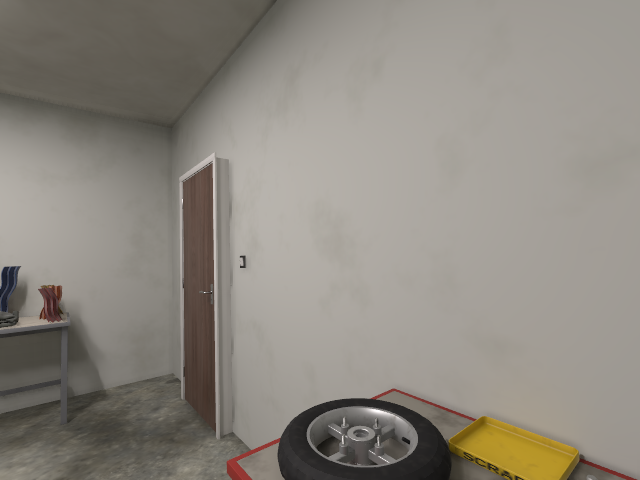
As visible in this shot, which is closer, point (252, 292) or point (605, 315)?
point (605, 315)

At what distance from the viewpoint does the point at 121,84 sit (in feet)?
9.191

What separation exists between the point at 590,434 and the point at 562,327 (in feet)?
0.823

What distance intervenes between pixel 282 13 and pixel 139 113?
2.224 metres

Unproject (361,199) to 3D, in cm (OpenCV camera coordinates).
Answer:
(17.6, -17.2, 137.4)

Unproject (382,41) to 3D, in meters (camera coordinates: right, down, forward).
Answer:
(0.250, -0.793, 1.291)

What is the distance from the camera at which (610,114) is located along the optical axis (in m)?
0.752

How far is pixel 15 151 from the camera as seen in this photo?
2.916 metres

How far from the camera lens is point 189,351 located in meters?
2.837

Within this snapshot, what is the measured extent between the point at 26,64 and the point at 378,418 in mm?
3428

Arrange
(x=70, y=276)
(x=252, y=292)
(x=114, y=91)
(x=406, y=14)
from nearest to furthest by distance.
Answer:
(x=406, y=14) < (x=252, y=292) < (x=114, y=91) < (x=70, y=276)

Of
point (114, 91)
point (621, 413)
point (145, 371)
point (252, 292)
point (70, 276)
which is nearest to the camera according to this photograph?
point (621, 413)

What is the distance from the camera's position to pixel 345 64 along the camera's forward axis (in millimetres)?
1459

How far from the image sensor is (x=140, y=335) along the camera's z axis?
11.325 ft

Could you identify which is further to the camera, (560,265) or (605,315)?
(560,265)

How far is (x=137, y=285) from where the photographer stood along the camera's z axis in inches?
136.24

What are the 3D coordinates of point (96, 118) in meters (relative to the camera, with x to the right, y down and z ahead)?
(-2.291, -1.245, 3.314)

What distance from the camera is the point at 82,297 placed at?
3160mm

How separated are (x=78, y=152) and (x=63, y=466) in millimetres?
2690

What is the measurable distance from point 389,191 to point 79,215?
3264 millimetres

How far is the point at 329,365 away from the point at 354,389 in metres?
0.175

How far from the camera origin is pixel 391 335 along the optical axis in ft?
4.080

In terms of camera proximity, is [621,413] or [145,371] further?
[145,371]
